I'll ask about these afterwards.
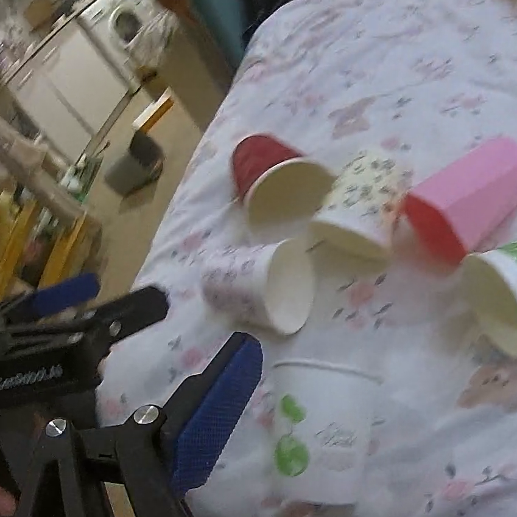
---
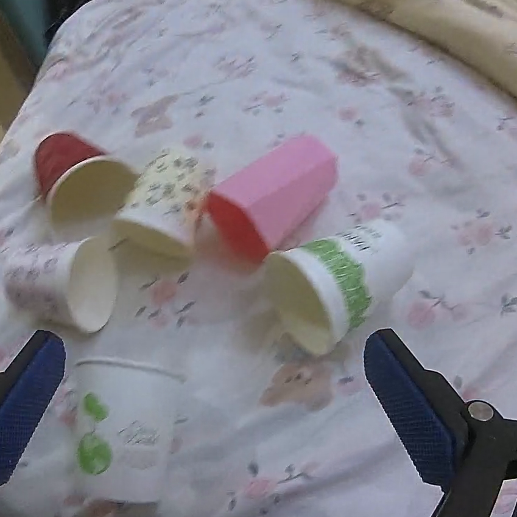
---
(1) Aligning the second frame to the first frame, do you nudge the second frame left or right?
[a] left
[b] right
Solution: b
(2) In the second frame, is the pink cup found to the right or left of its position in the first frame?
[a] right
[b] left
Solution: b
